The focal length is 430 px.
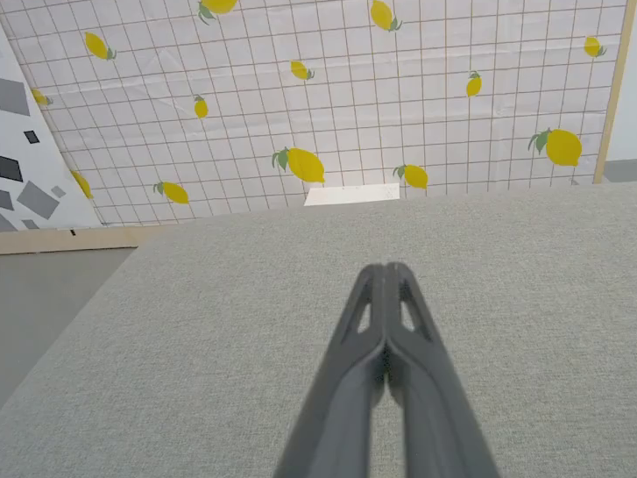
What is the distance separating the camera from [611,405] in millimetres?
231

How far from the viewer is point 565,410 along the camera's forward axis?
23.6 centimetres

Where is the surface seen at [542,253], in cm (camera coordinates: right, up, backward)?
(19.7, -1.2, -35.6)

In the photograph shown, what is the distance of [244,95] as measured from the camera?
0.953m

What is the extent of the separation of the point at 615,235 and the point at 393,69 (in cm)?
63.5

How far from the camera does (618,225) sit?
373mm

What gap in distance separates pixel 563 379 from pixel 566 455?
0.166 ft

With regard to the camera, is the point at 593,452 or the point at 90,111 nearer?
the point at 593,452

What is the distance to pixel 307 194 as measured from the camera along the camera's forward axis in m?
1.067

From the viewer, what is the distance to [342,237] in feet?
1.438

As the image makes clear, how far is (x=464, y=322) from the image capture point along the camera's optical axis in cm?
30.6

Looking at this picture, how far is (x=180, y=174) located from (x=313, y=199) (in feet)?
1.093

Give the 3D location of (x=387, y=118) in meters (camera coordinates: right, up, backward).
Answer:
(0.153, 0.266, -0.936)

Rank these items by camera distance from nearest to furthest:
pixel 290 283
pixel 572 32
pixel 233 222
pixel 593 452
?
1. pixel 593 452
2. pixel 290 283
3. pixel 233 222
4. pixel 572 32

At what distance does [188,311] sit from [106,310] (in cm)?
9.8

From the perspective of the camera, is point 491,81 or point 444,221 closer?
point 444,221

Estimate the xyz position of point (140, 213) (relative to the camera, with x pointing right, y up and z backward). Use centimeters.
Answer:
(-46.0, 6.7, -117.3)

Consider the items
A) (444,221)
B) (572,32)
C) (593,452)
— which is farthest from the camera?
(572,32)

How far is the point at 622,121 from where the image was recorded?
97.5cm

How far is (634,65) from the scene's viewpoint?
35.53 inches

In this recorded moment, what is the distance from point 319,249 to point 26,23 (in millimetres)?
908

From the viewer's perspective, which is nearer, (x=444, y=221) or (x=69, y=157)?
(x=444, y=221)

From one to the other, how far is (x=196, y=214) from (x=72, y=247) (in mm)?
428
